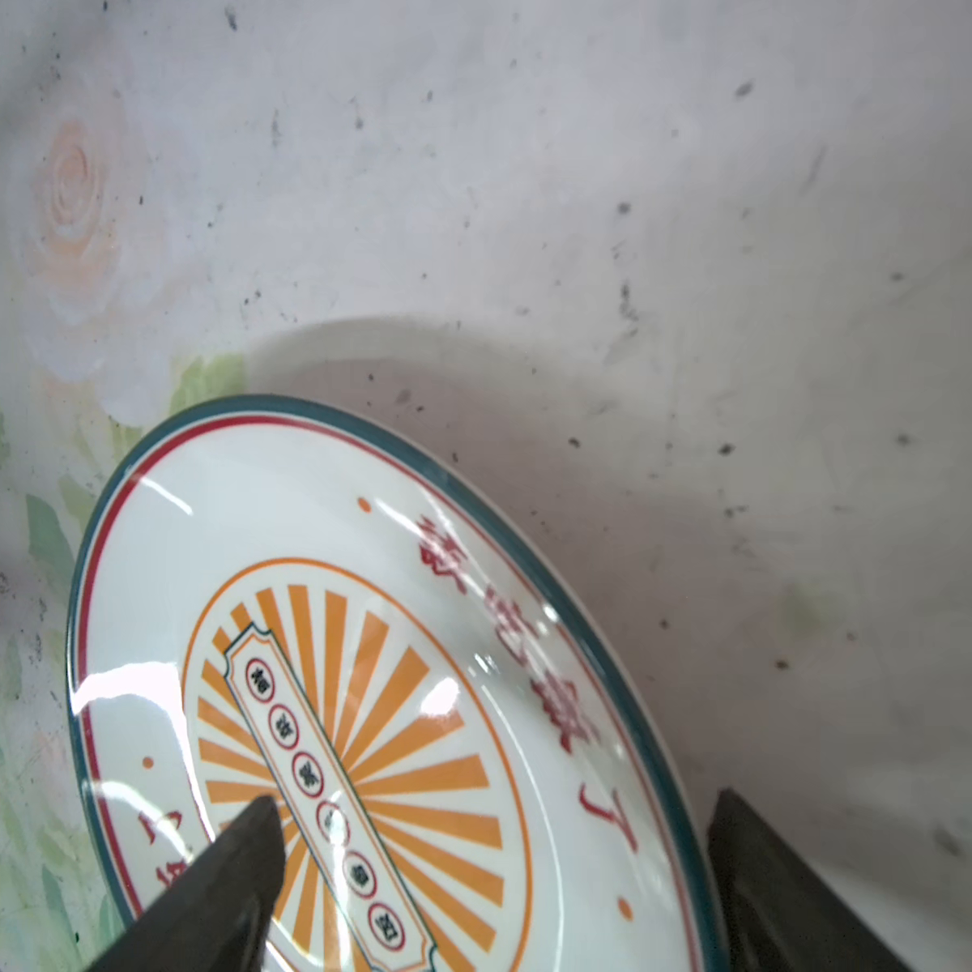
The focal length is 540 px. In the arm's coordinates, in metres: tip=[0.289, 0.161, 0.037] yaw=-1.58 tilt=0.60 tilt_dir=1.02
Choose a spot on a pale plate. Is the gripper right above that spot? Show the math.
Pale plate: at (328, 642)
Spot straight below the gripper: (542, 764)
Error right in the image ≈ -0.061 m
Error up in the image ≈ 0.011 m
Image right, in the arm's axes = (cos(yaw), sin(yaw)) = (cos(-1.58), sin(-1.58)) = (-0.009, -1.000)
Image up, in the arm's axes = (-sin(yaw), cos(yaw)) = (1.000, -0.009)
Move = error right * image right + error up * image up = -0.061 * (-0.009, -1.000) + 0.011 * (1.000, -0.009) = (0.012, 0.061) m
Target = tip + move = (0.289, 0.161) + (0.012, 0.061) = (0.301, 0.222) m
Distance to move = sqrt(0.012^2 + 0.061^2) = 0.062 m
Lined up (within 0.02 m)? 0.062 >= 0.02, so no
